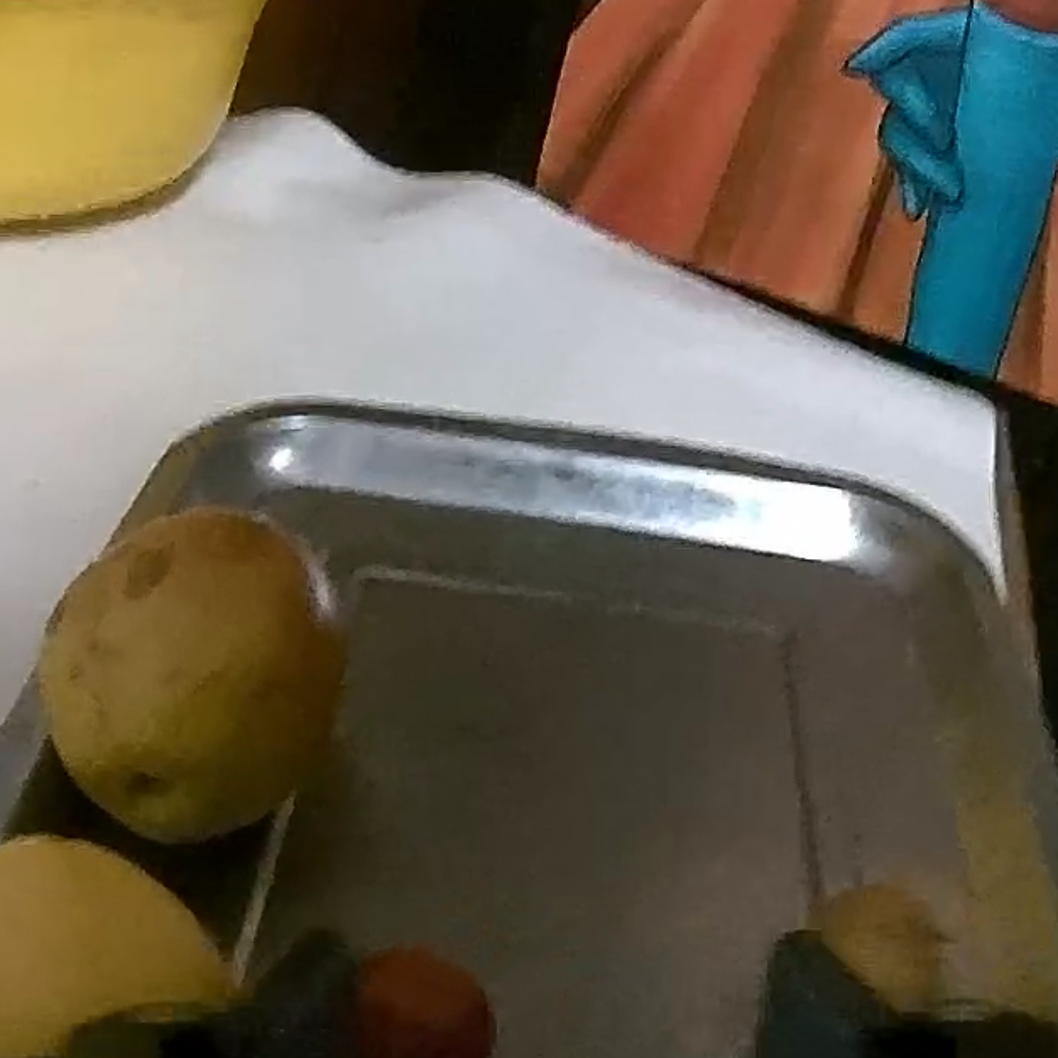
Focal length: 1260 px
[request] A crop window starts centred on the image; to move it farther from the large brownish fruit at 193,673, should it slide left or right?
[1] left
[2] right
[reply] [2]
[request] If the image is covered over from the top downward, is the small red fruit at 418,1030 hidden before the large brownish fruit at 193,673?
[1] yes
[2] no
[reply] [2]
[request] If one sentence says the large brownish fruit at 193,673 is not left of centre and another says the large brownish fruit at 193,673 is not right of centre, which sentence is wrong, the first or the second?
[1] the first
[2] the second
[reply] [1]
